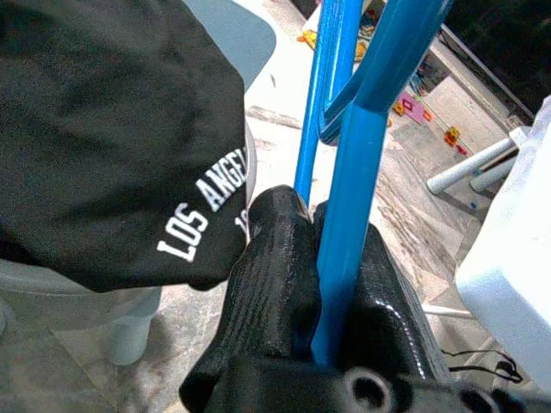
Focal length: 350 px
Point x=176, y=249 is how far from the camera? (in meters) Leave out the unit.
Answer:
0.204
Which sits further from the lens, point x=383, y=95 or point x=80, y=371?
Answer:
point x=80, y=371
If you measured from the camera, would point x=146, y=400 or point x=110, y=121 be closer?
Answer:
point x=110, y=121
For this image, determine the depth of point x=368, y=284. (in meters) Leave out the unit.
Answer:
0.063
